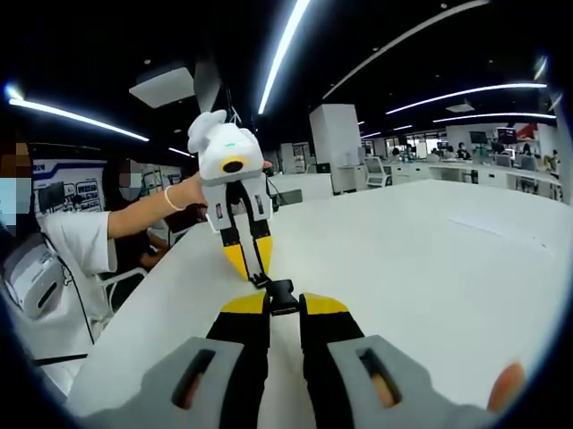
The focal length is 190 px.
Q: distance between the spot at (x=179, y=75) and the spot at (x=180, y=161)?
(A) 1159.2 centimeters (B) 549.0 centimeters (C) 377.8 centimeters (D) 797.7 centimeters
C
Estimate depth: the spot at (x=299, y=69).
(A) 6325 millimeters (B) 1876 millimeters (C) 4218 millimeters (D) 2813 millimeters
D
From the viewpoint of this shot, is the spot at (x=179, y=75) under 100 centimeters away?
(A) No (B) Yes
A
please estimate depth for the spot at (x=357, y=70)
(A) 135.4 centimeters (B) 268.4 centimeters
B
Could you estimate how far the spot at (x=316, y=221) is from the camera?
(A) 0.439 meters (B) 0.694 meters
A
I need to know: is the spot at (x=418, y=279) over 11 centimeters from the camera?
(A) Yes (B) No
A
